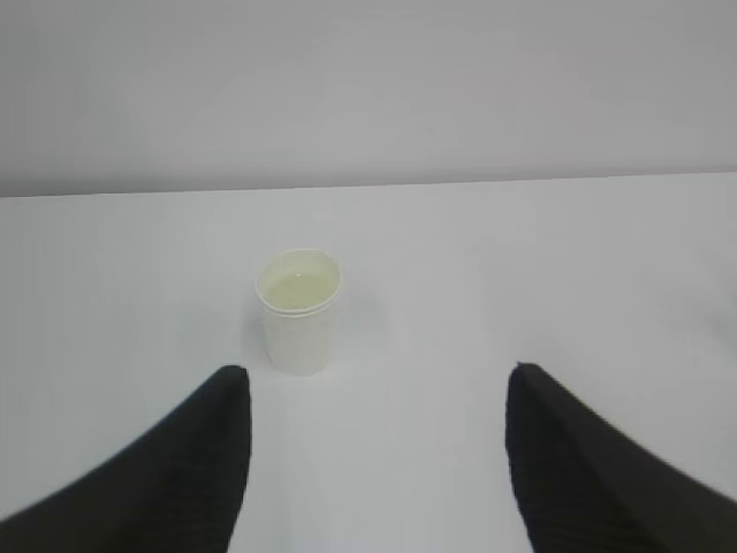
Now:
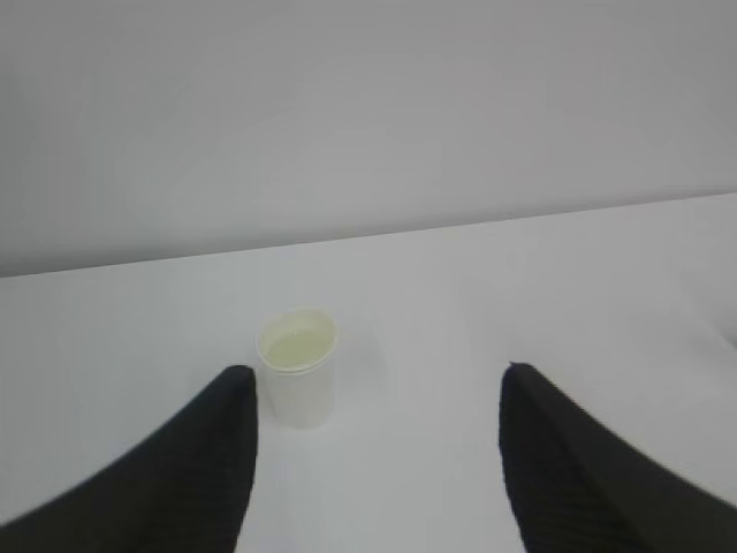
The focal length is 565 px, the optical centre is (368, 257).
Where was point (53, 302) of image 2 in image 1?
[42, 228]
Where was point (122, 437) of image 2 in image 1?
[108, 370]
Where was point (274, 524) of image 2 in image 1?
[265, 471]
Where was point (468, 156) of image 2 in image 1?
[490, 104]
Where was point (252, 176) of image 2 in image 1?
[259, 110]
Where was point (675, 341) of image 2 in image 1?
[696, 311]
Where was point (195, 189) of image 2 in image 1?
[197, 119]
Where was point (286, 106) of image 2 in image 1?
[300, 33]
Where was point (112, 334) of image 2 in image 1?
[103, 265]
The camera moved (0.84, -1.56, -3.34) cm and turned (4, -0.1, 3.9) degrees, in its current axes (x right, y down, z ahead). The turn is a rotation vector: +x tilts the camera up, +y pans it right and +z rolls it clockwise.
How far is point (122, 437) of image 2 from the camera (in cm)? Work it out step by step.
In image 1: (108, 370)
Lens distortion: small
Without the rotation = (108, 370) rotated by (-4, 0.1, -3.9) degrees = (114, 429)
Parallax in x = 114 - 122 = -8 px, too small to triangulate
Depth ~ 46.7 cm
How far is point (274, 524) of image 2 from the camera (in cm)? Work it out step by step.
In image 1: (265, 471)
Lens distortion: small
Without the rotation = (265, 471) rotated by (-4, 0.1, -3.9) degrees = (280, 524)
Parallax in x = 280 - 274 = 6 px, too small to triangulate
Depth ~ 40.1 cm
